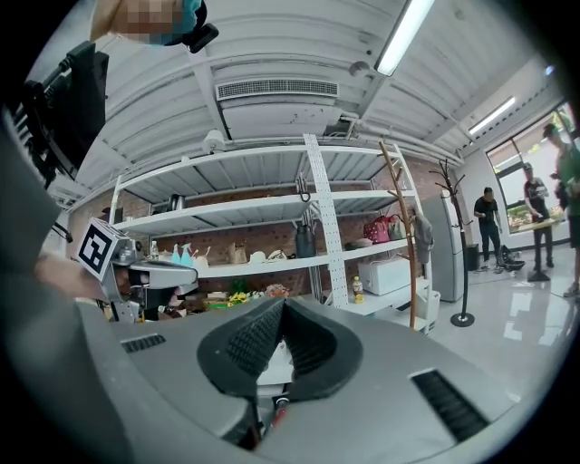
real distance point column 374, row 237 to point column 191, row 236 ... 191 cm
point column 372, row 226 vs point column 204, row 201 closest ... point column 372, row 226
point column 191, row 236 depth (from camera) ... 143 cm
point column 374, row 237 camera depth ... 106 cm
